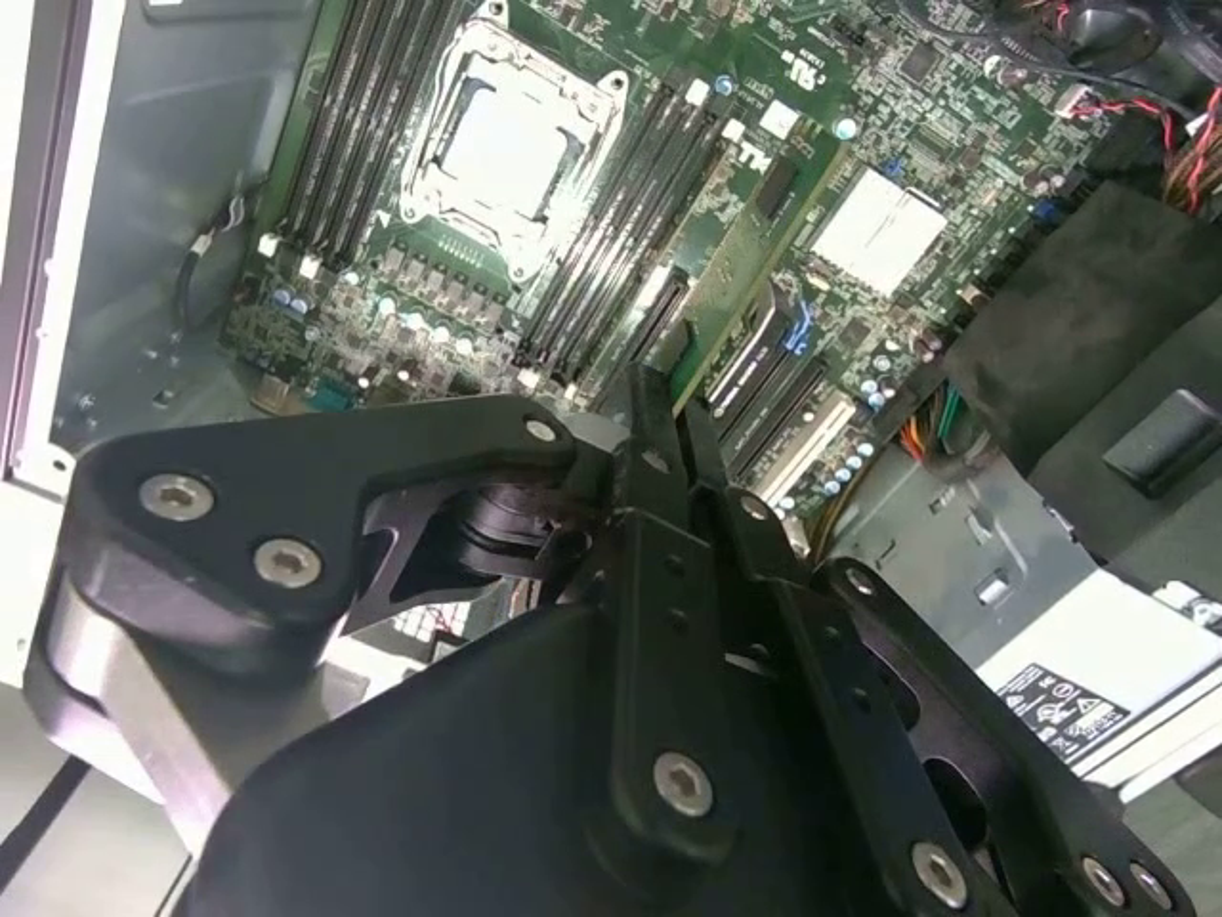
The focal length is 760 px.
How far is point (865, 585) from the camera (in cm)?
12.3
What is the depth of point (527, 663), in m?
0.080
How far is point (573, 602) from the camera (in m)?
0.092
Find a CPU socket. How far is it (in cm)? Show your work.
Position in the image: (516, 138)
Edge pixels: (460, 231), (553, 62)
Size in pixels = sqrt((553 - 460)^2 + (231 - 62)^2) = 193 px
Real size: about 8.3 cm
Distance = focal length * real size / size in pixels = 760 * 8.3 / 193 = 32.7 cm
